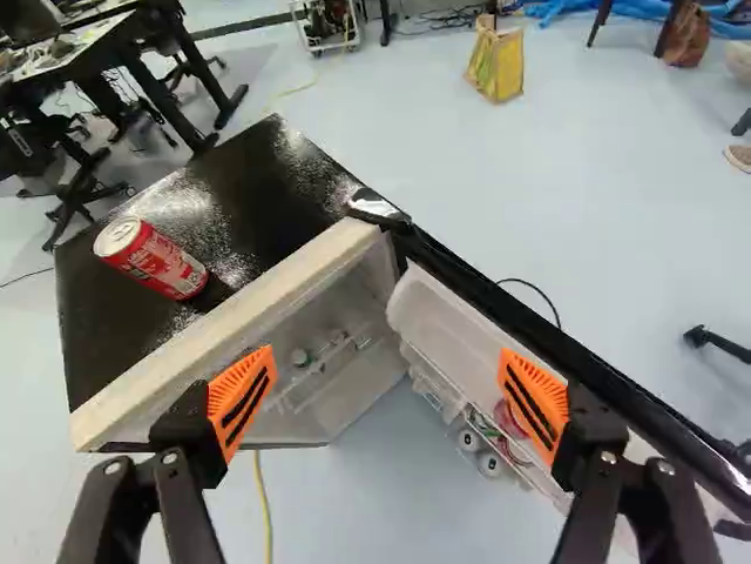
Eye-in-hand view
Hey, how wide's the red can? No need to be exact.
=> around 0.06 metres
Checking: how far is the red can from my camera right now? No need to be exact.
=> around 0.31 metres
